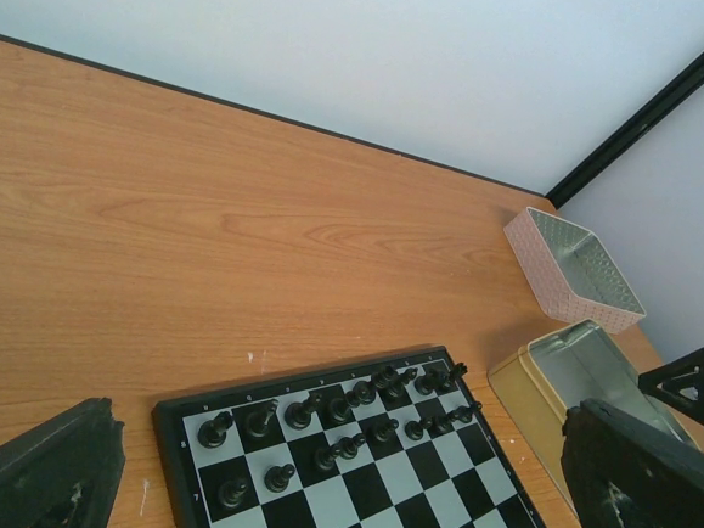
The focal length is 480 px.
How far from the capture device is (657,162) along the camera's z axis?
2.783 feet

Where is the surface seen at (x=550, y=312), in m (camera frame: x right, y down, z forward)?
(0.265, 0.064, 0.644)

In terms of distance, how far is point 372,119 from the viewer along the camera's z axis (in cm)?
70.5

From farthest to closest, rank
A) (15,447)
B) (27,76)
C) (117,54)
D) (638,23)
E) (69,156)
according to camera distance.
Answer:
(638,23) → (117,54) → (27,76) → (69,156) → (15,447)

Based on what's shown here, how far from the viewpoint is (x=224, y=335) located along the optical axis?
36.9 centimetres

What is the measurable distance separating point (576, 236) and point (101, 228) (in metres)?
0.710

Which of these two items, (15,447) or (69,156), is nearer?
(15,447)

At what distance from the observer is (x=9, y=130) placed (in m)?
0.382

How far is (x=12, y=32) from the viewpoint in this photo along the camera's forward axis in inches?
18.51

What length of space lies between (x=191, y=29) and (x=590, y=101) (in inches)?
25.51

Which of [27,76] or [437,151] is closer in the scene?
[27,76]

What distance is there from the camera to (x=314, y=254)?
482 millimetres

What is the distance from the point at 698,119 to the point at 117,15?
88.5cm

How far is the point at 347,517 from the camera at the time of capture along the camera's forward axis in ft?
1.027

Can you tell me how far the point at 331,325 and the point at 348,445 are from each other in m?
0.121

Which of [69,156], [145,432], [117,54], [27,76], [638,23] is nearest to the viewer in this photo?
[145,432]

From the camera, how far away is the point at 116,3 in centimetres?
47.7

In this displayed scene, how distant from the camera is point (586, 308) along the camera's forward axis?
2.113ft

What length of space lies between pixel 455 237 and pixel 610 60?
0.396 meters

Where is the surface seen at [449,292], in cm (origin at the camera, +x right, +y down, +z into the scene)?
(11.4, 3.3, 56.2)

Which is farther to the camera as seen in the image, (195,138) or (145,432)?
(195,138)

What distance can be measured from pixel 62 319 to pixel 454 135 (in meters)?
0.642

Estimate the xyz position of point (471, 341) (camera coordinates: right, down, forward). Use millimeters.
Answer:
(130, 85, 527)
